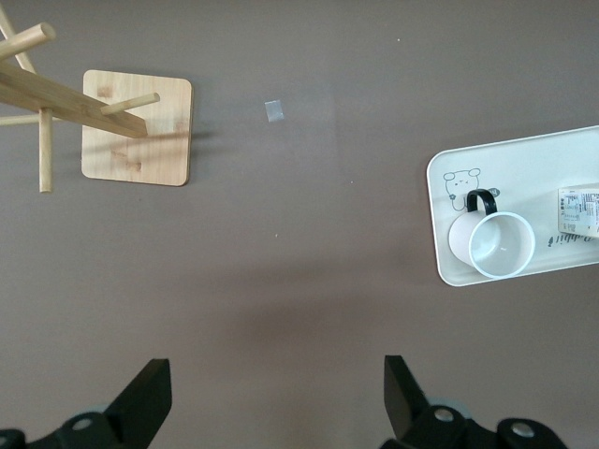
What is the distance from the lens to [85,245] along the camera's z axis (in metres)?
0.58

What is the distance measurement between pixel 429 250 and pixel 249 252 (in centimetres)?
28.9

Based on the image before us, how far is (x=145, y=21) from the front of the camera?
1.760ft

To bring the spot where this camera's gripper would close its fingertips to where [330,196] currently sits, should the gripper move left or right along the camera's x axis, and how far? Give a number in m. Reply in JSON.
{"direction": "right", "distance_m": 0.055}

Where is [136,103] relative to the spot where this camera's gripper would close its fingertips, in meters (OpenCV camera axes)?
(-0.181, -0.206, 0.249)

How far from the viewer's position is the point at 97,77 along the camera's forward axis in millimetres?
542

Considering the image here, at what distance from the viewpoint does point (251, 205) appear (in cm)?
57.2

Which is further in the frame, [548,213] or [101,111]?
[548,213]

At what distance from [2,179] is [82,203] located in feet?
0.42

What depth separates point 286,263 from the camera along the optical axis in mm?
584

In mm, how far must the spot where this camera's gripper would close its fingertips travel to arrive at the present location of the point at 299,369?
475

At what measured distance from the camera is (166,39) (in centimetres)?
54.0

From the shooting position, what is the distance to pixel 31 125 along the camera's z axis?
0.55 m

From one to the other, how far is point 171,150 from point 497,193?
51.6 cm

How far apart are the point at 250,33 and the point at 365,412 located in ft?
2.10

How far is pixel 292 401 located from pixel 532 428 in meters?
0.58

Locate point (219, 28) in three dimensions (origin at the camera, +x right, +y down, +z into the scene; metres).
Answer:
(-0.124, -0.300, 0.539)

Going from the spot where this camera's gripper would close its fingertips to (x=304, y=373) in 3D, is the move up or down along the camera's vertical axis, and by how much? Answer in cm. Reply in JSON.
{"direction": "down", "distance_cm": 18.1}

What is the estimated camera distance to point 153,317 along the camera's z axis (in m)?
0.59

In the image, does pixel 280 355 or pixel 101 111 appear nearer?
pixel 101 111

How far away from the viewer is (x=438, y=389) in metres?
0.61

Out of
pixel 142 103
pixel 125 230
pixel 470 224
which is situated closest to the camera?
pixel 142 103

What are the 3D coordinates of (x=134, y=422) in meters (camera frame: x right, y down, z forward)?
(-0.055, 0.064, 0.118)

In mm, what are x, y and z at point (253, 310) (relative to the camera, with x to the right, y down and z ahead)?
(-81, 133, 593)

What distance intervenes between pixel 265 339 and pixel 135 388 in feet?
1.61

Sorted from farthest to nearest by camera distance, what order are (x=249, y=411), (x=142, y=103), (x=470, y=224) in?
1. (x=249, y=411)
2. (x=470, y=224)
3. (x=142, y=103)

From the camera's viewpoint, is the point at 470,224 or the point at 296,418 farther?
the point at 296,418
